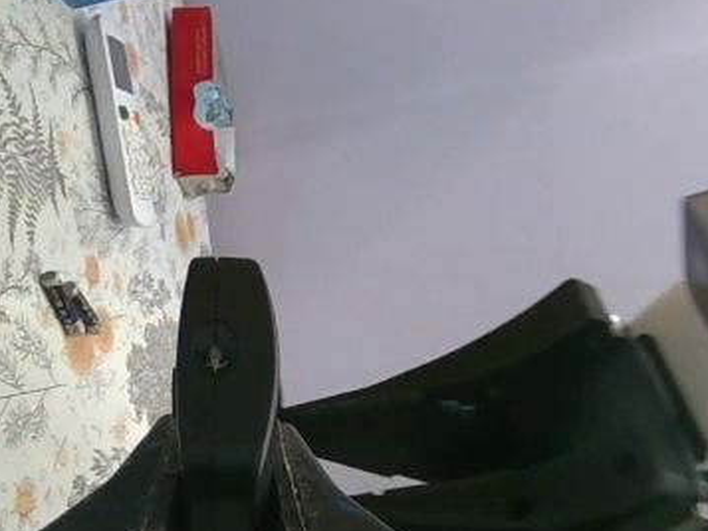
(1) Calculate the distance from pixel (28, 50) to pixel (199, 355). (Unit: cm)
Solution: 39.9
(2) By how much does the camera's distance to pixel (457, 139) exceed its distance to pixel (199, 355)? (Unit: cm)
Solution: 77.3
(3) How far away does pixel (330, 222) sit from the point where this was shot? (Unit: cm)
Solution: 87.2
(4) dist pixel (330, 222) to pixel (82, 409)? (Unit: cm)
Solution: 47.9
(5) Tell me the distance from the viewpoint to pixel (28, 50). (Unit: cm)
Solution: 43.7
(6) Pixel (457, 139) and pixel (379, 413): distance? (Unit: cm)
Solution: 63.5
(7) What's the distance to pixel (379, 413) from the camera position? (Unit: cm)
Solution: 27.3
(8) What depth would a depth sensor at the camera report for pixel (129, 163)? (Unit: cm)
Solution: 52.4
